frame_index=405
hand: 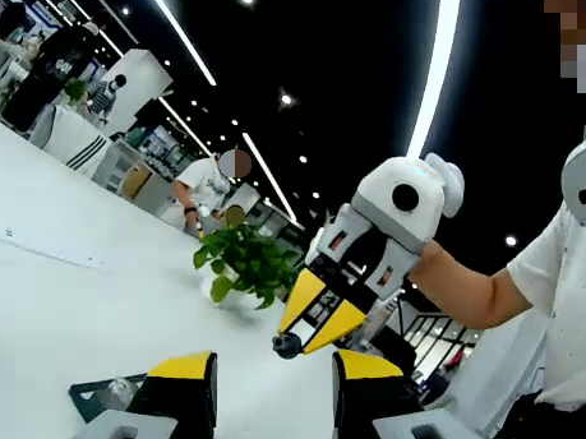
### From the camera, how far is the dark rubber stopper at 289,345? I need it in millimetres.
Maybe 156 mm.

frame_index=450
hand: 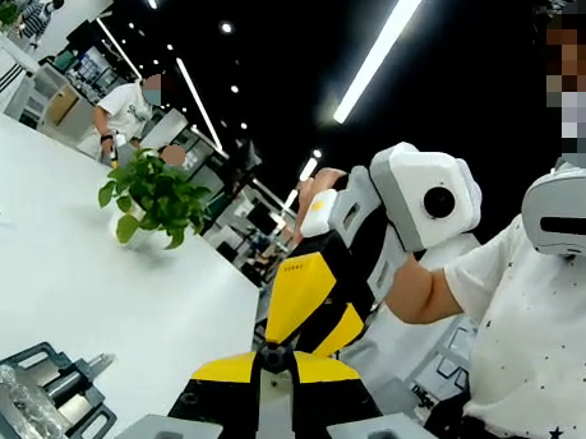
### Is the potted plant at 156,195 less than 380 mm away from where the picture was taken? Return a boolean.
false

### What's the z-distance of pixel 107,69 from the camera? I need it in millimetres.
Around 4159 mm.

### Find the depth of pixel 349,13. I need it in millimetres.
That's 2038 mm.

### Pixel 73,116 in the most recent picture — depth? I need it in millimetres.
The depth is 3099 mm.

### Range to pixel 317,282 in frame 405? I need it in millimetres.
It's about 188 mm away.

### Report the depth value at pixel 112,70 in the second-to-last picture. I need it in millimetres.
It's 3755 mm away.

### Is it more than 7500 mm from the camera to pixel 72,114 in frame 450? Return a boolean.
false

